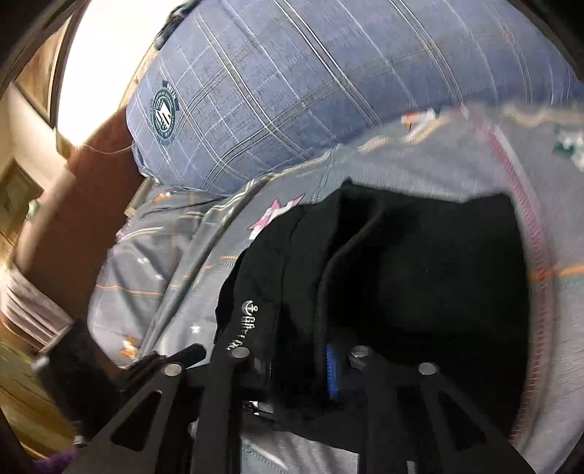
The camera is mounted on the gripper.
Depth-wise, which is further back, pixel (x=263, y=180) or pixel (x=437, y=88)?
pixel (x=263, y=180)
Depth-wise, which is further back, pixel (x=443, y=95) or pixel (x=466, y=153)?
pixel (x=443, y=95)
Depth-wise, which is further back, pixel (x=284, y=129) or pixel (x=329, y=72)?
pixel (x=284, y=129)
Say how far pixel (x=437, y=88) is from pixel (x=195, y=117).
47.1 cm
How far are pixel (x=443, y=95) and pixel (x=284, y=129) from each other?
28.3 cm
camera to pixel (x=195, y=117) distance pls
39.2 cm
